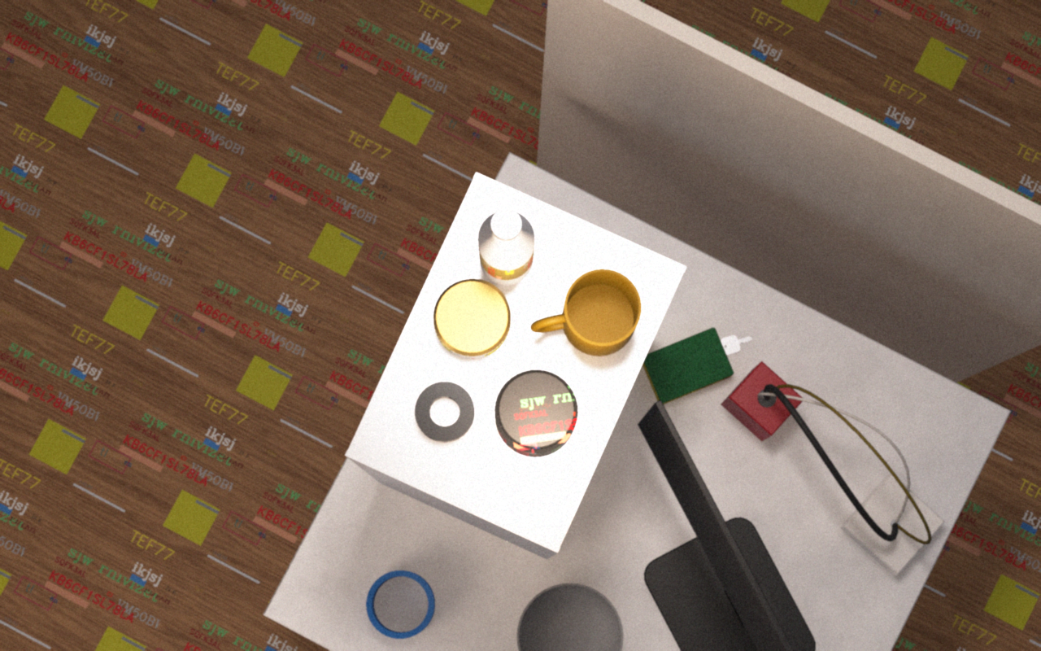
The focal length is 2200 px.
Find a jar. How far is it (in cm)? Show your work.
Position in the image: (536, 412)
Edges: (536, 369), (536, 456)
Apparent size = 456 − 369 = 87 px
Actual size ≈ 9.2 cm
Depth = focal length × actual size / apparent size = 2200 × 9.2 / 87 = 232.6 cm
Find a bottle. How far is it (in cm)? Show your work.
Position in the image: (506, 246)
Edges: (478, 246), (534, 246)
Apparent size = 534 − 478 = 56 px
Actual size ≈ 5.8 cm
Depth = focal length × actual size / apparent size = 2200 × 5.8 / 56 = 227.9 cm
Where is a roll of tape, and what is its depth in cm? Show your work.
Position in the image: (373, 614)
Edges: (366, 604), (434, 604)
Apparent size = 434 − 366 = 68 px
Actual size ≈ 9.5 cm
Depth = focal length × actual size / apparent size = 2200 × 9.5 / 68 = 307.4 cm
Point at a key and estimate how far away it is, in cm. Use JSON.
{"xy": [733, 343], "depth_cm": 306.2}
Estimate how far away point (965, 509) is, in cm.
387.3
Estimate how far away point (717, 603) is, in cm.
301.3
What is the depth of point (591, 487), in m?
3.040
